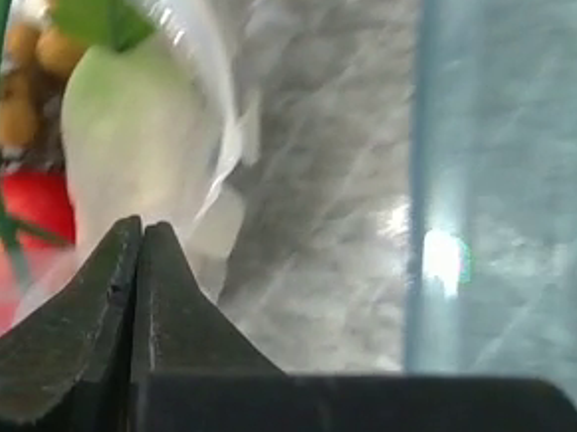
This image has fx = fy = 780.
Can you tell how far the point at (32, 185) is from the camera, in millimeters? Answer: ~325 millimeters
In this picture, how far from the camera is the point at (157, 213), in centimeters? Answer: ~29.0 centimeters
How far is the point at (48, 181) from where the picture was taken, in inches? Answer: ~12.9 inches
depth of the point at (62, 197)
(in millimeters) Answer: ~326 millimeters
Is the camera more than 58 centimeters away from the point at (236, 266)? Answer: no
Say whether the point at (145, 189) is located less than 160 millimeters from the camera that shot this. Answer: no
